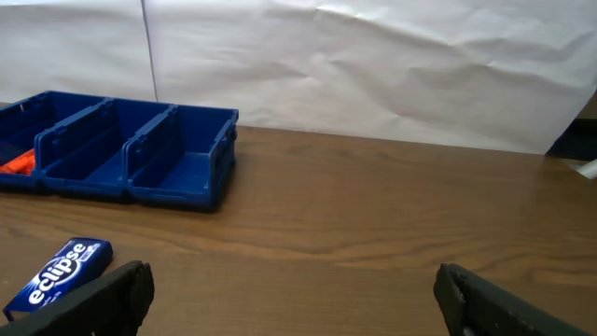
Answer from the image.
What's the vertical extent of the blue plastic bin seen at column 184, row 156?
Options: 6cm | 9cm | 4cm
9cm
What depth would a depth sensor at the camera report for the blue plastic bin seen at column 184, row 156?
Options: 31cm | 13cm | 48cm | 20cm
48cm
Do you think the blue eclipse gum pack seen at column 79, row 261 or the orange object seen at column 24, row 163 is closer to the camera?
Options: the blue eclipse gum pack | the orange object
the blue eclipse gum pack
